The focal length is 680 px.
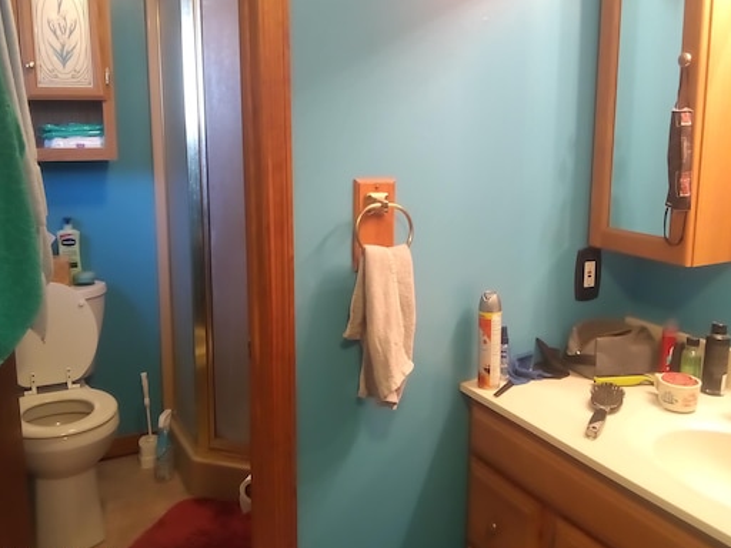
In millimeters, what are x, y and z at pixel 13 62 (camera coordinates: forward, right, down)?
(1408, -738, -445)

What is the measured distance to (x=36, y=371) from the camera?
2450mm

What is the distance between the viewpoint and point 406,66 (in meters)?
1.36

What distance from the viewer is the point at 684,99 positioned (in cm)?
137

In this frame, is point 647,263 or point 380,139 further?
point 647,263

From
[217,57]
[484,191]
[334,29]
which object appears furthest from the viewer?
[217,57]

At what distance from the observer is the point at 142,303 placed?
2.81 metres

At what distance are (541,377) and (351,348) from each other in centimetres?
48

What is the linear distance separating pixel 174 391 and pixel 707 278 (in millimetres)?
2151

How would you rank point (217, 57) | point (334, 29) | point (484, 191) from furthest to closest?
point (217, 57)
point (484, 191)
point (334, 29)

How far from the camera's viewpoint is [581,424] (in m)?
1.36

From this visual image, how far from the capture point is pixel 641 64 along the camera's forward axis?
155cm

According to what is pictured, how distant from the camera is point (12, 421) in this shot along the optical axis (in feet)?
6.15

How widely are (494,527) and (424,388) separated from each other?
34 centimetres

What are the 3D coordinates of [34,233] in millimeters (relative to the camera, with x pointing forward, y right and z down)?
(1356, -662, -82)

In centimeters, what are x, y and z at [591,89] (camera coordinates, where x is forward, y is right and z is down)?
(160, 54, -44)

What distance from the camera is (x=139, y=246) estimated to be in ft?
9.06

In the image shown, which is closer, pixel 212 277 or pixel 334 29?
pixel 334 29

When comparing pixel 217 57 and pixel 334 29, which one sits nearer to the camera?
pixel 334 29

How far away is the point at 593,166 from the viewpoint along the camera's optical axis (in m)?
1.64

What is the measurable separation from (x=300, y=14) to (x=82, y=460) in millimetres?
1667

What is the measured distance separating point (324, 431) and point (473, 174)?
2.10ft

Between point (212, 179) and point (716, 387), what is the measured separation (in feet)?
5.53
